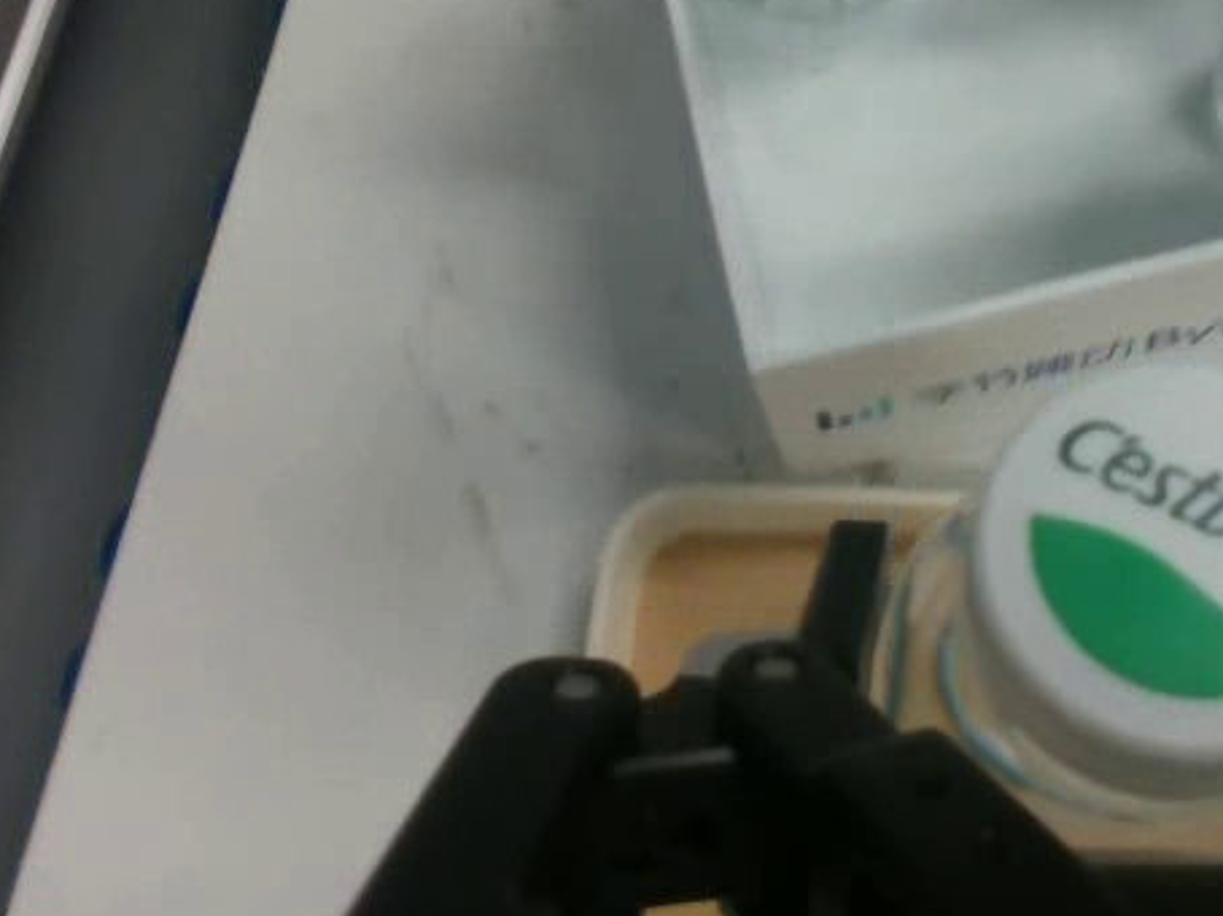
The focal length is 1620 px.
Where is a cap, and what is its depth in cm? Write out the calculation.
Pixel: (1189, 567)
Endpoints: (1157, 795), (1210, 370)
Size in pixels = sqrt((1210 - 1157)^2 + (795 - 370)^2) = 428 px
True size: about 3.9 cm
Depth = focal length * true size / size in pixels = 1620 * 3.9 / 428 = 14.8 cm
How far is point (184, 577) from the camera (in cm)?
41.5
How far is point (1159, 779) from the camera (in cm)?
13.1
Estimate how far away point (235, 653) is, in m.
0.41
